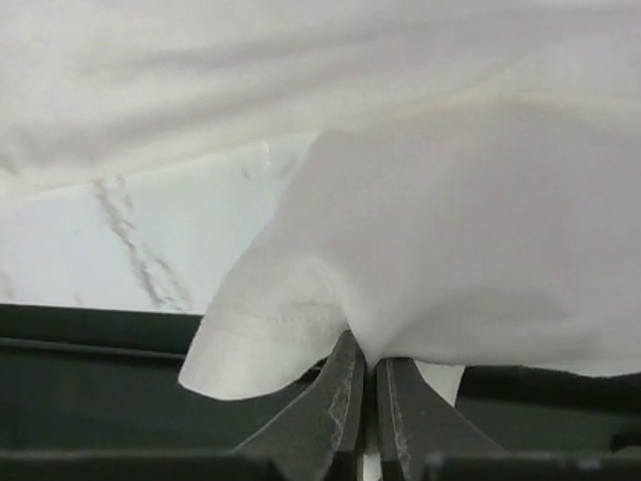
distance from the surface at (367, 11) to the surface at (96, 258) is roughly 20.3 cm
The direct distance between the surface at (548, 432) and the surface at (156, 261) works out to 22.4 cm.
The camera sees the surface at (302, 45) at a depth of 28.4 cm.
The surface at (96, 258) lies at roughly 35.1 cm from the camera.
Seen from the camera, the surface at (367, 11) lies at a depth of 27.1 cm.
The camera's distance to the surface at (12, 182) is greater than its distance to the surface at (234, 148) by 5.3 cm.
Going straight from the surface at (234, 148) to the surface at (302, 45) covers 6.2 cm.
